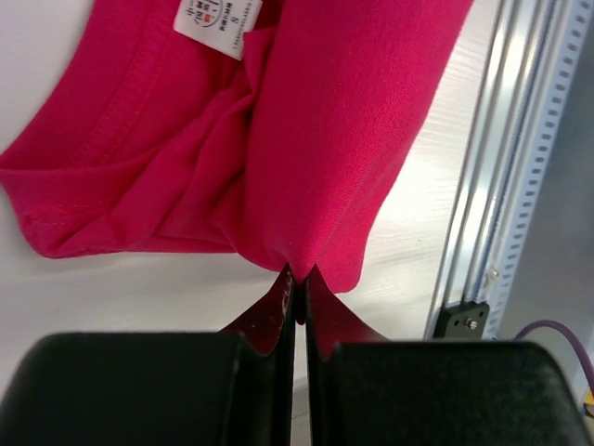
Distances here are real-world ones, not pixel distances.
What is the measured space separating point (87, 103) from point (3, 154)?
0.116 feet

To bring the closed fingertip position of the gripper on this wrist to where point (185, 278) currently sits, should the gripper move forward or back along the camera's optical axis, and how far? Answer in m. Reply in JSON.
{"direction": "forward", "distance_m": 0.040}

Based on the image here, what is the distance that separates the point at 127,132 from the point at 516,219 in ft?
1.152

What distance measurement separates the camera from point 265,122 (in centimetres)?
14.7

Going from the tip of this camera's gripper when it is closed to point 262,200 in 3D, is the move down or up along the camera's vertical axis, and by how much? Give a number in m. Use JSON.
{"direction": "up", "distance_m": 0.029}

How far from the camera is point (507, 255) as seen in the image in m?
0.366

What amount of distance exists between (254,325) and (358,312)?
20.1cm

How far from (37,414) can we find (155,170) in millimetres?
142

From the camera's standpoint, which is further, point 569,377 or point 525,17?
point 569,377

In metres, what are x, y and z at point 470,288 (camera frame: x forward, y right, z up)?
(0.349, 0.162, -0.062)

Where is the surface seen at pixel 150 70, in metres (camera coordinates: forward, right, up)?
(0.151, -0.063, 0.064)

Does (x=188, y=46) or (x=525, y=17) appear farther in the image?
(x=525, y=17)

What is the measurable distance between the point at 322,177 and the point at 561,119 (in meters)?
0.335

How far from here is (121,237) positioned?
16.0 cm

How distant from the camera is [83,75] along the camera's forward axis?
139 millimetres

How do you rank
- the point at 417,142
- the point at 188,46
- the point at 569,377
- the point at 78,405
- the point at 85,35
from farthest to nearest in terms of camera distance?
the point at 569,377 > the point at 417,142 > the point at 188,46 > the point at 85,35 > the point at 78,405

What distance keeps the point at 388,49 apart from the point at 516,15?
0.216m

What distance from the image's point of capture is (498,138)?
0.303 metres

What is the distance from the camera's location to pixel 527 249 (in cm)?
38.7

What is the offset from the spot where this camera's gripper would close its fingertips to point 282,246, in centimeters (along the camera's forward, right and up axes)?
(-0.9, -0.6, 1.0)

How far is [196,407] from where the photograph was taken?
0.030 metres

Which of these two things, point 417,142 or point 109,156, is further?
point 417,142

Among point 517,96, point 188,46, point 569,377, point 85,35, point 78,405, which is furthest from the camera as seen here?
point 569,377

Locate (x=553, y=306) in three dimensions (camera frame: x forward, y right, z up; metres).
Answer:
(0.481, 0.336, -0.109)

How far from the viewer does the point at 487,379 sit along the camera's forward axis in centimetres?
3.1

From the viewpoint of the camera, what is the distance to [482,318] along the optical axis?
0.365 meters

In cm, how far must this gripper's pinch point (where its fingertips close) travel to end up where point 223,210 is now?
5.0
